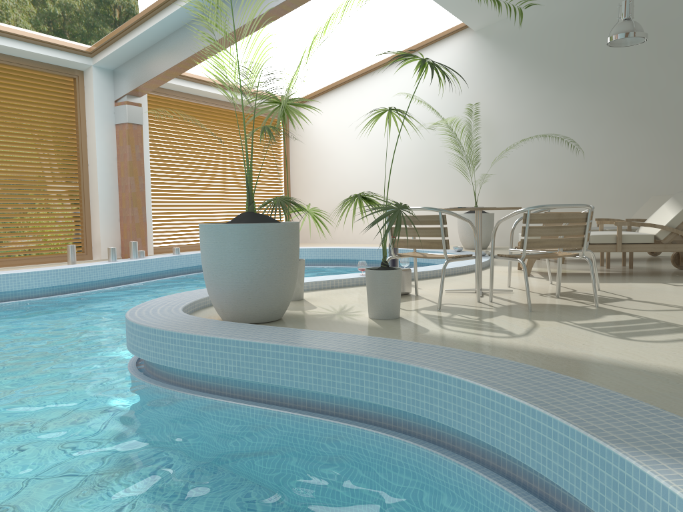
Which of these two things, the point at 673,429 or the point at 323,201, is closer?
the point at 673,429

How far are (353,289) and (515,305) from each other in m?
1.56

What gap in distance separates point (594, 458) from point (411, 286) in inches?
156

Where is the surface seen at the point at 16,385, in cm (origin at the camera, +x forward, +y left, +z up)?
(340, 187, -75)

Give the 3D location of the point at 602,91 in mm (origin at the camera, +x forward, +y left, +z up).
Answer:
(10279, -4538, 2857)

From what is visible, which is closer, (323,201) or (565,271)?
(565,271)

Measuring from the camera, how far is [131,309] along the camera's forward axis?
3.95 metres

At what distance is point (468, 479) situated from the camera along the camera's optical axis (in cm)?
211

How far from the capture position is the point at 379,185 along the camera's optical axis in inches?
501

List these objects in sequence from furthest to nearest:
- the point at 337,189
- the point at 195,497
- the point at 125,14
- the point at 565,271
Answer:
the point at 125,14, the point at 337,189, the point at 565,271, the point at 195,497

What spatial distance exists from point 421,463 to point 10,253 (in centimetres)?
831

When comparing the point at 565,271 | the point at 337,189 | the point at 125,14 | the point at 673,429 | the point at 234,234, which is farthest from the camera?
the point at 125,14

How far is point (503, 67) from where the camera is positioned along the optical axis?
11155 millimetres

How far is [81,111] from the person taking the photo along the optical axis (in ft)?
30.6

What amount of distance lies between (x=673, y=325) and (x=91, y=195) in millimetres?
8554

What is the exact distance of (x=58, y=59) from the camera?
8794mm

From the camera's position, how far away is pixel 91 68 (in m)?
9.25

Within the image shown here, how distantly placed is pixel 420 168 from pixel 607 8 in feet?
14.2

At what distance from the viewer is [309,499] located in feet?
6.53

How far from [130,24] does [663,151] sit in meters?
8.67

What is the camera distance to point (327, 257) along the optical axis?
34.6 ft

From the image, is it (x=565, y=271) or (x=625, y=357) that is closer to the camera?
(x=625, y=357)

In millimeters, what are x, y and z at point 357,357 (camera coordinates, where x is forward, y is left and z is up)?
(2606, -69, -448)
